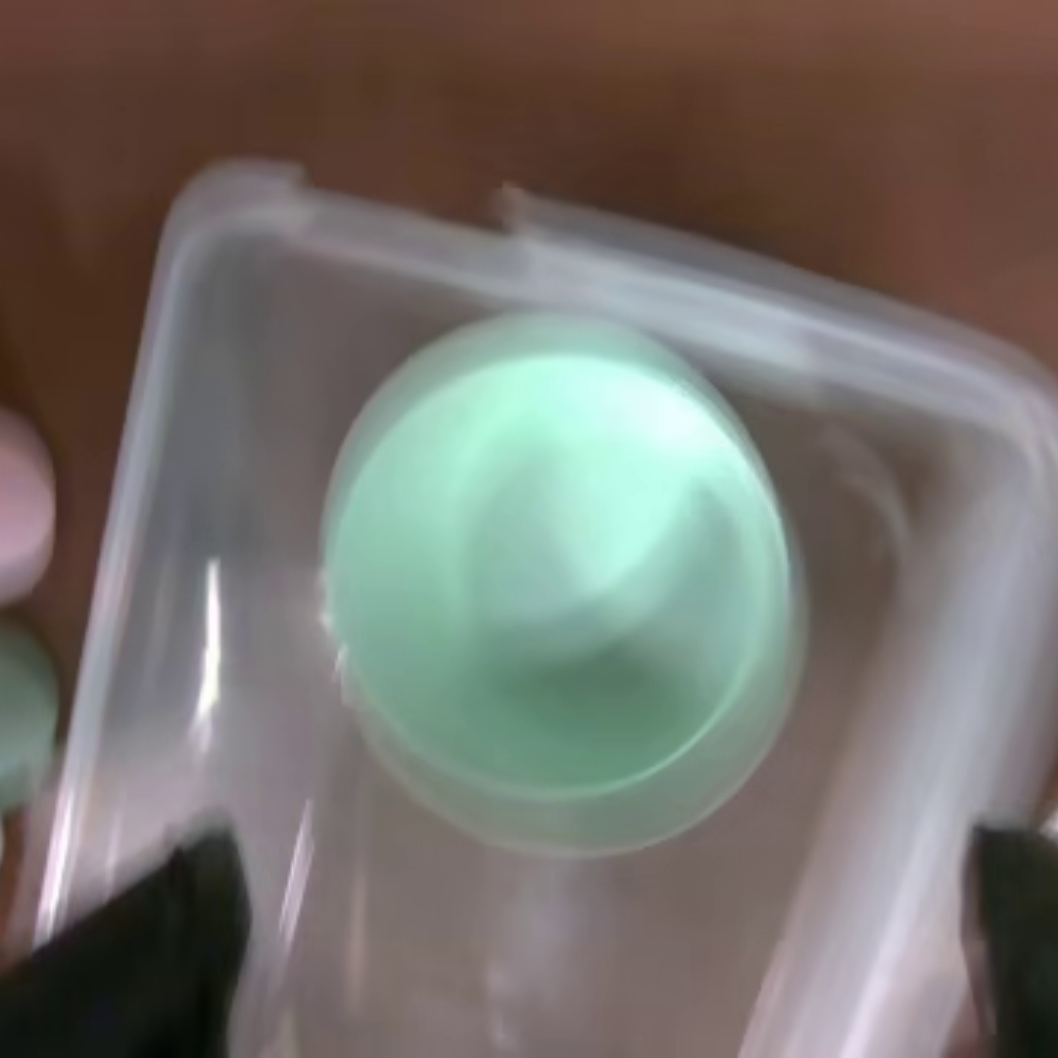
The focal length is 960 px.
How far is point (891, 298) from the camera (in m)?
0.24
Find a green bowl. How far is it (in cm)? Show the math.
Location: (568, 606)
Edge pixels: (498, 318), (623, 847)
Size in the image = sqrt((623 - 498)^2 + (847 - 318)^2) = 544 px
True size: about 15.8 cm
Depth = focal length * true size / size in the image = 960 * 15.8 / 544 = 27.9 cm
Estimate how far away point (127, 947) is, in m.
0.07
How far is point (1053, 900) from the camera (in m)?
0.07
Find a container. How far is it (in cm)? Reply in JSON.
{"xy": [756, 938], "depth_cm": 26.6}
